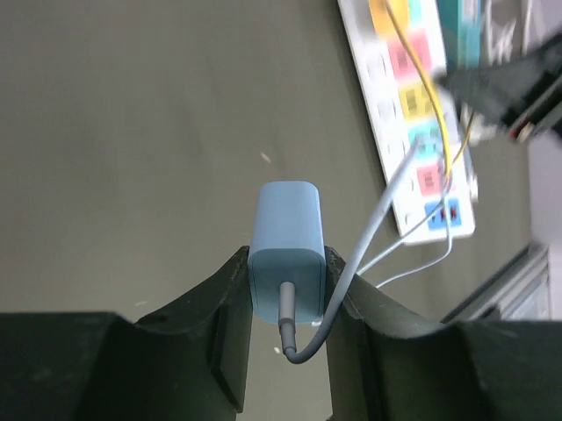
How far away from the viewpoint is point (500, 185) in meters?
0.55

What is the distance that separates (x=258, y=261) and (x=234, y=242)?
179mm

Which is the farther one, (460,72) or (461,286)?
(461,286)

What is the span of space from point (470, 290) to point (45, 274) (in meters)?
0.55

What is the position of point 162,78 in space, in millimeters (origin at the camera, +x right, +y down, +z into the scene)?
(-91, -98, 250)

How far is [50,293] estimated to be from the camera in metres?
0.23

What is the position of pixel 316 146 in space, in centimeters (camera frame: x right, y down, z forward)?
(3.0, -6.3, 33.6)

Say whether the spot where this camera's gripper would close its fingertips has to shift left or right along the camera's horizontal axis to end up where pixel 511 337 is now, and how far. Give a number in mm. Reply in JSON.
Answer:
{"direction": "right", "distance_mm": 21}

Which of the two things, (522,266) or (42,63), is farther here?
(522,266)

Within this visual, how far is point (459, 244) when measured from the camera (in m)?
0.50

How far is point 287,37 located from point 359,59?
0.07 metres

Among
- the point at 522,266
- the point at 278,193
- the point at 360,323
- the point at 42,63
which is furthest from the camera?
the point at 522,266

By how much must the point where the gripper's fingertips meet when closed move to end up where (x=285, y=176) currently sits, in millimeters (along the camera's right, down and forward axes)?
(-1, -51, 171)

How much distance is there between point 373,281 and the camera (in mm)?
403

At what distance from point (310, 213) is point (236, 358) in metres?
0.06

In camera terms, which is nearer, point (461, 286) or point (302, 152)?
point (302, 152)

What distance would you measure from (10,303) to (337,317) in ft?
0.73

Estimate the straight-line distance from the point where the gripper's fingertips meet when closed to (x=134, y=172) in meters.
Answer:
0.15

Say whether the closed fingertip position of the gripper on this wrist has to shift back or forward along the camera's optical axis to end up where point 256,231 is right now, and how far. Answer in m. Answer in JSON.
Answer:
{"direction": "back", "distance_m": 0.020}

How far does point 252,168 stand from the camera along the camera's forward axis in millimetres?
300

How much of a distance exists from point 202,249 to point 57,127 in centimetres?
13.2

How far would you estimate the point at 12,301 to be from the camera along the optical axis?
0.22 meters

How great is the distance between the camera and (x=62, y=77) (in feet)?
0.71

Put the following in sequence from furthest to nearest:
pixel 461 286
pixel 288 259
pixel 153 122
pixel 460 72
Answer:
pixel 461 286 > pixel 460 72 > pixel 153 122 > pixel 288 259

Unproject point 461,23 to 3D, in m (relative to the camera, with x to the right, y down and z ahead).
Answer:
(0.205, -0.219, 0.396)

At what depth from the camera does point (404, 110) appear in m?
0.34

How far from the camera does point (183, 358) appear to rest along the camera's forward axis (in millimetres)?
53
